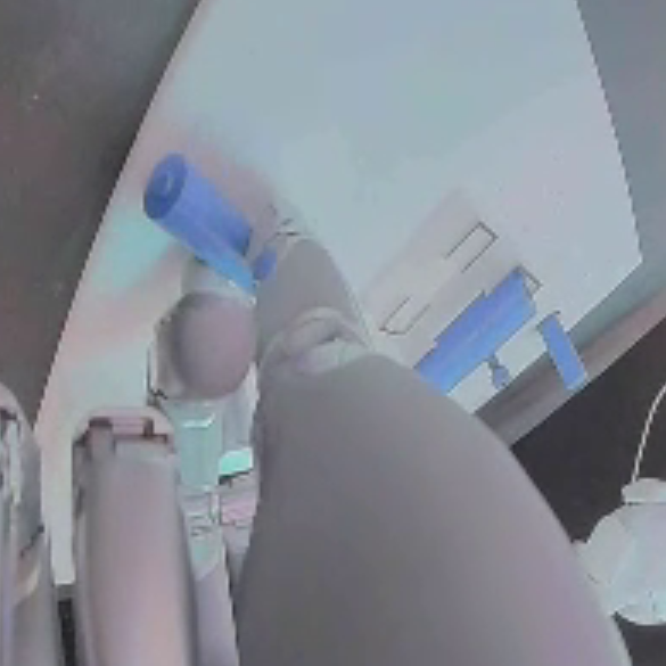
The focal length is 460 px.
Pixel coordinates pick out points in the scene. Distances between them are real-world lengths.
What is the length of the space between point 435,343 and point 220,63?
14.9 centimetres

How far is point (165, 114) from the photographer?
10.0 centimetres

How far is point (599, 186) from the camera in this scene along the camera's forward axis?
217 millimetres

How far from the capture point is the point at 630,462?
25.98 inches

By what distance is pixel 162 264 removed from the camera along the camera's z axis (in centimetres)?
13.2

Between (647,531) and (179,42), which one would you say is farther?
(647,531)

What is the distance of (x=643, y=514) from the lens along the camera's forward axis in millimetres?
368

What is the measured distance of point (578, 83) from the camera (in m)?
0.154

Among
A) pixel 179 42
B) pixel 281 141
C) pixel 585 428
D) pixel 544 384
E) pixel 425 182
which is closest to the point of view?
pixel 179 42

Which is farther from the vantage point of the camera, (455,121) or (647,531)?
(647,531)

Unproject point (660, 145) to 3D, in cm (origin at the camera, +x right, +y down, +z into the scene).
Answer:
(18.6, -9.0, 22.0)

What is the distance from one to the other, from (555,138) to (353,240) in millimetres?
91

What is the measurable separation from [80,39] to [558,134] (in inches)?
6.69

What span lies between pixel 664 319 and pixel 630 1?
0.691 meters

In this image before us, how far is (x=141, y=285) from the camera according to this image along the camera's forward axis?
13.3cm

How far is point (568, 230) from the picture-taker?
0.236 meters

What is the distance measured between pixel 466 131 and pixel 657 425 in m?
0.713

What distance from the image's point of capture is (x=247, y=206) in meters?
0.132

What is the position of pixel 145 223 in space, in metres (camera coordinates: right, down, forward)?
(-0.051, -0.025, 0.118)

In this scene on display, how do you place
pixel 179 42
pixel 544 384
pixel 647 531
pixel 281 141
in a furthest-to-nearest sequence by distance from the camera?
1. pixel 544 384
2. pixel 647 531
3. pixel 281 141
4. pixel 179 42

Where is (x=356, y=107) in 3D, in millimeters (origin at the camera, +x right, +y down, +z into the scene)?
(7, -50, 124)

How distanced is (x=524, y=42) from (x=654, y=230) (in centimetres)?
26.4

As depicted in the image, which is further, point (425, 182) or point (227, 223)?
point (425, 182)
